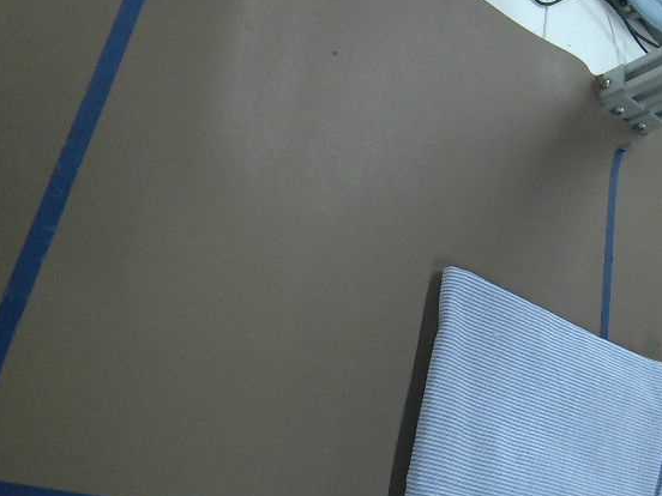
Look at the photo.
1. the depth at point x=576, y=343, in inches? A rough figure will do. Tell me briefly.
Approximately 16 inches.
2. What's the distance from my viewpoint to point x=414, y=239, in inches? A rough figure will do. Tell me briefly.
That's 14 inches.
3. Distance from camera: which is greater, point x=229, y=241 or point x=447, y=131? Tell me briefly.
Point x=447, y=131 is more distant.
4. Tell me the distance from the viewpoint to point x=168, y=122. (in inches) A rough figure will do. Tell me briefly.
12 inches, roughly.
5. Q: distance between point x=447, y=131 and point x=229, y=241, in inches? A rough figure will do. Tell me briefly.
7 inches
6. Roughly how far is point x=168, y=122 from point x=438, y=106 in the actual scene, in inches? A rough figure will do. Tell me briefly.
That's roughly 8 inches.
